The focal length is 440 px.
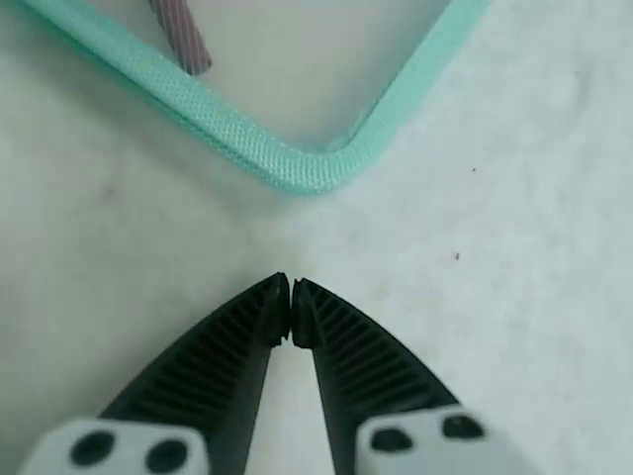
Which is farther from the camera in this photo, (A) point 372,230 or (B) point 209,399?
(A) point 372,230

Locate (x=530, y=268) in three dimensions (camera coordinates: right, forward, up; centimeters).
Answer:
(8.0, 17.4, -1.2)

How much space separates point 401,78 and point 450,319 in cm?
9.1

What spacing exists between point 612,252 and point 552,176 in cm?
3.9

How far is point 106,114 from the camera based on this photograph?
0.160 m

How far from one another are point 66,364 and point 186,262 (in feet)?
0.170

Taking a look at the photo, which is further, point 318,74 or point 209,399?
point 318,74

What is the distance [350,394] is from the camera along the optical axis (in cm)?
9.3

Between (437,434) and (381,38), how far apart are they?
14.5 cm

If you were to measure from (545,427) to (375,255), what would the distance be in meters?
0.092

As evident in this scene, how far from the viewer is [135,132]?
16.1 centimetres

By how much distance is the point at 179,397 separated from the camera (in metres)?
0.091

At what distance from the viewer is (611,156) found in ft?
0.597

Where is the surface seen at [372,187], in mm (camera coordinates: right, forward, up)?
(18, 170, 19)

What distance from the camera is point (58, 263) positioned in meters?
0.154

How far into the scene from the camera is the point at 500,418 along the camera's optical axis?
169 mm

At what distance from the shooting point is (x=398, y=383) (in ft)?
0.313

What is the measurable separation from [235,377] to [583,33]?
18.9 cm

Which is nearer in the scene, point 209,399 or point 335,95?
point 209,399

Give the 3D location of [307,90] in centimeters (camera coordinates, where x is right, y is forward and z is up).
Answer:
(-0.7, 16.7, 5.5)

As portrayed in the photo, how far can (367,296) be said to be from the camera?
0.546 ft
